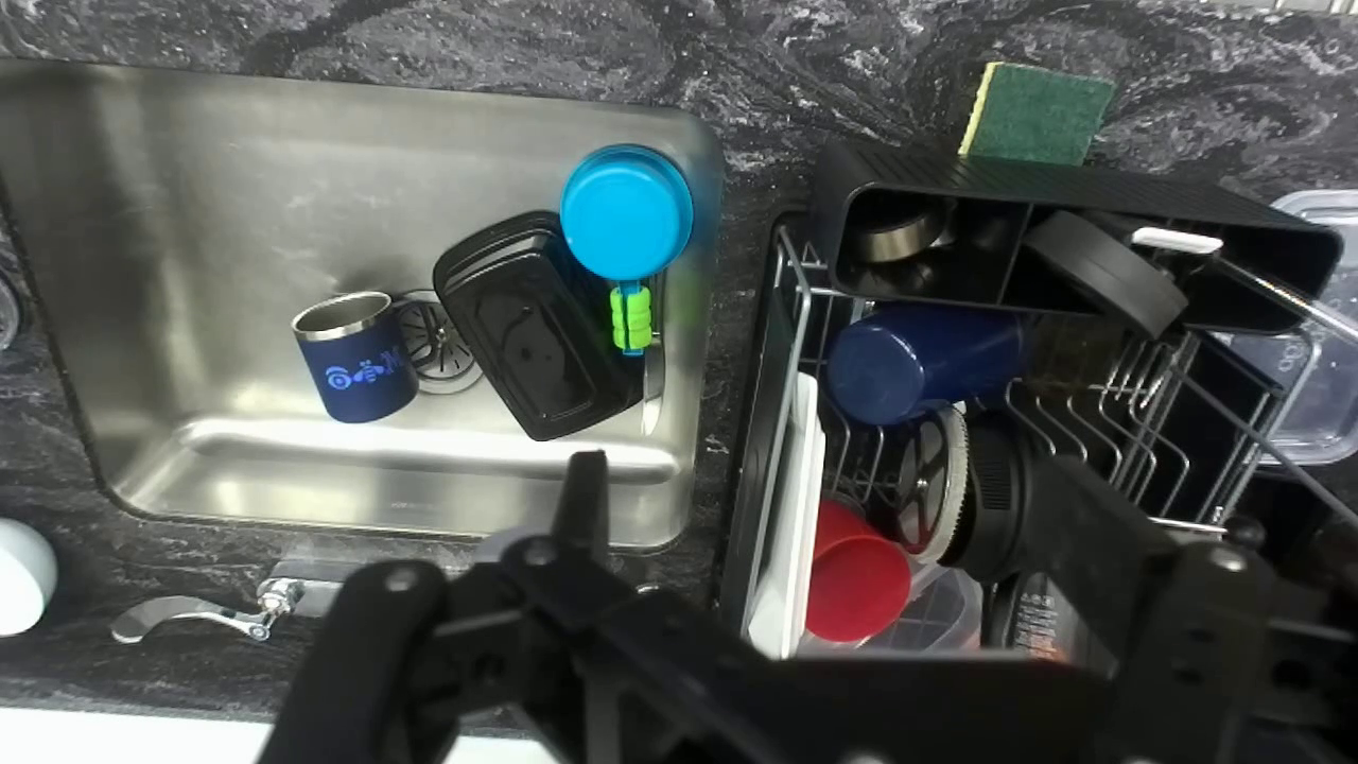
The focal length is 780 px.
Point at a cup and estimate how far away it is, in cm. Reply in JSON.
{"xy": [346, 330], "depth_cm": 67.6}
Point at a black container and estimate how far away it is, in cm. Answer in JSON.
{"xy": [521, 295], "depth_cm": 69.4}
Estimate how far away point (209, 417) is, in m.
0.788
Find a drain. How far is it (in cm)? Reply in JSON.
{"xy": [440, 353], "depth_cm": 76.3}
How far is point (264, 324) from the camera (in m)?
0.746
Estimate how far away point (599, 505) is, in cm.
13.5
